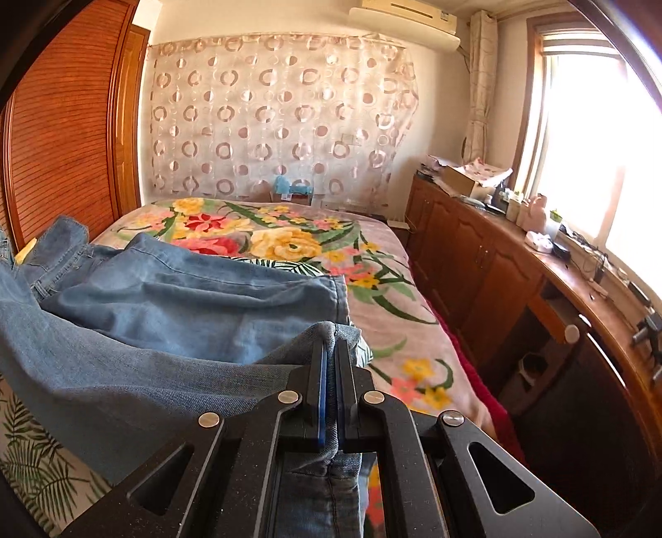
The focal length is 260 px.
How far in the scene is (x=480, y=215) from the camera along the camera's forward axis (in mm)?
1146

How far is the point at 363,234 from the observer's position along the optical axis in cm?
120.4

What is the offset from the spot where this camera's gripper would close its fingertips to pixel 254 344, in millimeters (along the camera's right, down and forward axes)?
(-77, 27, 117)

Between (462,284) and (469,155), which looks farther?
(469,155)

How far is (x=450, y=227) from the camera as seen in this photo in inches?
56.21

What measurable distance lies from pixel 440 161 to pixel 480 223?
2.494ft

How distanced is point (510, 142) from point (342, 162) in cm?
128.7

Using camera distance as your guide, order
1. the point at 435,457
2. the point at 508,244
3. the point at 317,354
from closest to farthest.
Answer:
the point at 435,457 → the point at 317,354 → the point at 508,244

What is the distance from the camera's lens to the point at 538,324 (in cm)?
80.9

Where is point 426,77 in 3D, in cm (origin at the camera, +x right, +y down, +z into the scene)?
(77.8, -163.8, 145.8)

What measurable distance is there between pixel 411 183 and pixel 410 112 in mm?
608

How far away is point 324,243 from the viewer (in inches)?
42.68

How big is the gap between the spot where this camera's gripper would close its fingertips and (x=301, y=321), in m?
0.158

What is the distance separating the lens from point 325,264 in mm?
942

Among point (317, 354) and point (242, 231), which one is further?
point (242, 231)

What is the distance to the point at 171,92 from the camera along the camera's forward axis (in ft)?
4.435

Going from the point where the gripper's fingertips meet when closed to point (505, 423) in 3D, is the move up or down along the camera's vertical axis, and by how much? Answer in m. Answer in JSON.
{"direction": "down", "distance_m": 0.263}

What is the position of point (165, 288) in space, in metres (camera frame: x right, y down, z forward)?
(-0.200, 0.008, 0.267)

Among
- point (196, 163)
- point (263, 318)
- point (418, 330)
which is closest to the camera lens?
point (263, 318)

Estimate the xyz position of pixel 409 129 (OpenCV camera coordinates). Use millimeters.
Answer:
(641, -1215, 1712)

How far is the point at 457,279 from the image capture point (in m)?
1.346

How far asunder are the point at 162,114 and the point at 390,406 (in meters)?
2.430

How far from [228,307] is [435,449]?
0.265 m

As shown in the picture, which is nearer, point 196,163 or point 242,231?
point 242,231

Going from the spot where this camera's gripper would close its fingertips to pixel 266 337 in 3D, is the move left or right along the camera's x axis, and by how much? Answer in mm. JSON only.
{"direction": "left", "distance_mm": 66}

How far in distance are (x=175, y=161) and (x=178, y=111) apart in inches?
17.22

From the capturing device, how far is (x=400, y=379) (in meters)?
0.534
